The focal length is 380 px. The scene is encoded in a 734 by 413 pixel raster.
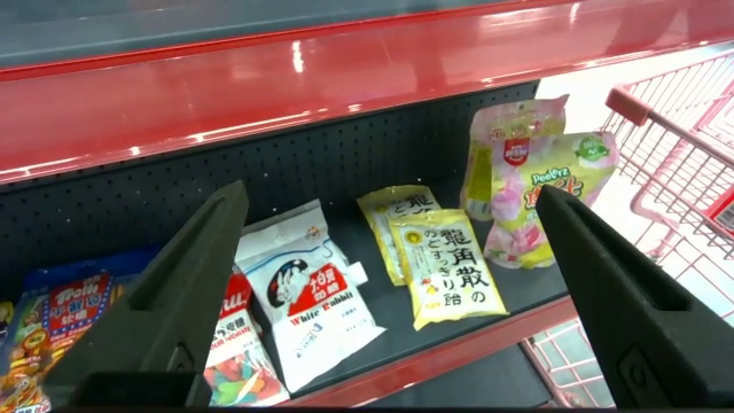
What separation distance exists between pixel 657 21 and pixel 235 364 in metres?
0.497

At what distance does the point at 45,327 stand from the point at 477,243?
0.595 meters

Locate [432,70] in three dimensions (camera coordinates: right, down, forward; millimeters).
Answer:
(33, -70, 186)

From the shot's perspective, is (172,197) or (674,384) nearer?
(674,384)

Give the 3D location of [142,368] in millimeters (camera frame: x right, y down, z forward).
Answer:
(-40, 28, 67)

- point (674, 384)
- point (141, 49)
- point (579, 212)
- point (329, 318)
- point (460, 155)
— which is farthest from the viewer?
point (460, 155)

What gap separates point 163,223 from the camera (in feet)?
1.860

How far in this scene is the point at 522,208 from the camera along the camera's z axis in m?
0.514

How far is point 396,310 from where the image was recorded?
52.8 cm

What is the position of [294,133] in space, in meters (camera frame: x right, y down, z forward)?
(-0.105, -0.116, 0.553)

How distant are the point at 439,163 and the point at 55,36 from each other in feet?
1.985

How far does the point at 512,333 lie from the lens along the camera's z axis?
21.30 inches

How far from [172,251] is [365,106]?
0.384ft

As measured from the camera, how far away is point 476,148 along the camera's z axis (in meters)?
0.539

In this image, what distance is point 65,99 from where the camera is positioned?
14.7 centimetres

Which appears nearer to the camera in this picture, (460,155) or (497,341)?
(497,341)

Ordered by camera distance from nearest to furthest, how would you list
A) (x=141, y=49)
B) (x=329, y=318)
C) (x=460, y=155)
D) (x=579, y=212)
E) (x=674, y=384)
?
(x=674, y=384) < (x=579, y=212) < (x=141, y=49) < (x=329, y=318) < (x=460, y=155)

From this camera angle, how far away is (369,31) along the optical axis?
0.171 metres

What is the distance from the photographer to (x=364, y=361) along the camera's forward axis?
0.482 m

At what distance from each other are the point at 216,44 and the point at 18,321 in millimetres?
540

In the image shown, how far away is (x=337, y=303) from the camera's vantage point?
50.1 cm

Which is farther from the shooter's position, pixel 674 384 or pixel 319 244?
pixel 319 244

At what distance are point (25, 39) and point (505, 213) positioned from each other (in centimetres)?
49.9
